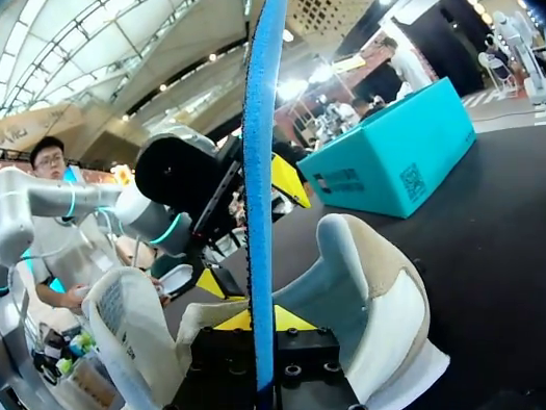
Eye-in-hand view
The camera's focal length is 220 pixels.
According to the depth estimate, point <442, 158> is 0.278 metres from the camera.
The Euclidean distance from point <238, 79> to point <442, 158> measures 7.219 metres.
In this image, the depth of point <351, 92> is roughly 5.223 metres.
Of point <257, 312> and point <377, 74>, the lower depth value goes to point <257, 312>.
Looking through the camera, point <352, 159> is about 0.327 metres away.
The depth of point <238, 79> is 6.160 metres.
